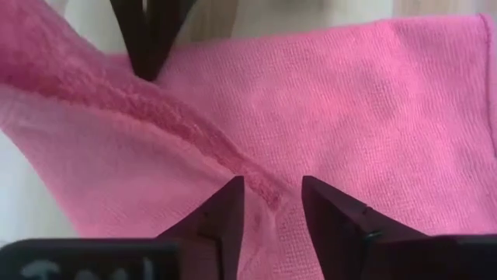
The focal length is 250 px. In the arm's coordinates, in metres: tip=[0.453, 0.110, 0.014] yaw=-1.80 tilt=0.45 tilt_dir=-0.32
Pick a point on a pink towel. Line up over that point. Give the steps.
Pink towel: at (356, 105)
Going straight down, the gripper lands at: (268, 180)
Offset right in the picture: about 0.049 m
Offset up in the picture: about 0.040 m
Picture right, in the arm's axes = (cos(yaw), sin(yaw)) = (cos(-1.80), sin(-1.80)) = (-0.227, -0.974)
Picture up, in the arm's axes = (-sin(yaw), cos(yaw)) = (0.974, -0.227)
Move = offset right * picture right + offset up * picture up = 0.049 * (-0.227, -0.974) + 0.040 * (0.974, -0.227) = (0.028, -0.057) m
Target = tip + move = (0.453, 0.110) + (0.028, -0.057) = (0.481, 0.053) m
Length of the move = sqrt(0.028^2 + (-0.057)^2) = 0.064 m
Lined up to begin with (within 0.02 m)? 0.064 >= 0.02, so no
